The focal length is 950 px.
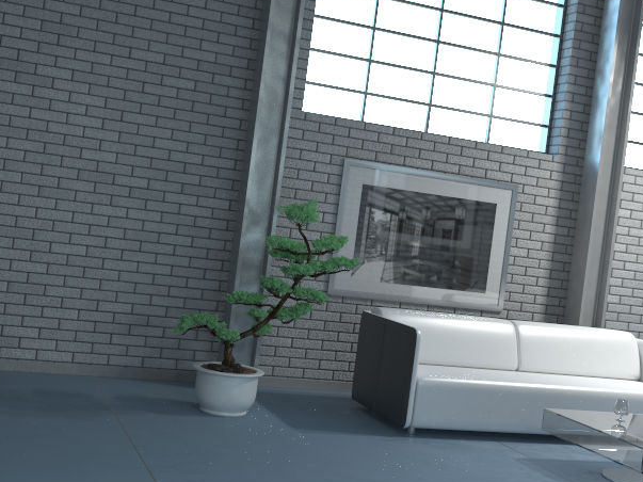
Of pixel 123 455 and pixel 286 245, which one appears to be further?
pixel 286 245

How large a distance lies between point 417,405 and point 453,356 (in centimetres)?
80

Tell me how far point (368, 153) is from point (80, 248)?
2.20 m

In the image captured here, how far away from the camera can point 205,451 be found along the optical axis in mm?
4794

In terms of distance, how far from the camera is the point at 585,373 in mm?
6816

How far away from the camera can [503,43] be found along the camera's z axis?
7.59 metres

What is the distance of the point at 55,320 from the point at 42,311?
0.35ft

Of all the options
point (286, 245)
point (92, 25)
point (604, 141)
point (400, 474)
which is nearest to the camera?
point (400, 474)

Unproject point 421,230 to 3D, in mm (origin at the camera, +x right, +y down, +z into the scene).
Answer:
(763, -78, 7197)

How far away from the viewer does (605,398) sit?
6202 mm

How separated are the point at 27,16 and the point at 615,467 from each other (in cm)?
465

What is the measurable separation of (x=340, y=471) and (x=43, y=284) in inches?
103

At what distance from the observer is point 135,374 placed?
6516 millimetres

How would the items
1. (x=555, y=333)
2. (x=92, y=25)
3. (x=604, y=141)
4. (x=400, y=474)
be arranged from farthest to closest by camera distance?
(x=604, y=141)
(x=555, y=333)
(x=92, y=25)
(x=400, y=474)

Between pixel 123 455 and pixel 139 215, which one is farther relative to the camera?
pixel 139 215

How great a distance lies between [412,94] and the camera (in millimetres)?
7335

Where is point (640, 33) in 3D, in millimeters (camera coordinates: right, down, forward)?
(2521, -1640, 7438)

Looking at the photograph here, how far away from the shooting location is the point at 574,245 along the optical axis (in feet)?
24.8

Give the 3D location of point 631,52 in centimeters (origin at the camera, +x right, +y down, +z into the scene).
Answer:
(247, -150, 748)

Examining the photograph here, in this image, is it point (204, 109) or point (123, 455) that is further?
point (204, 109)

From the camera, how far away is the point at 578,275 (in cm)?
747

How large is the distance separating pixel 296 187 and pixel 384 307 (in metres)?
1.11

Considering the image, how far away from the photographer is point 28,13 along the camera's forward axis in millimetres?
6142
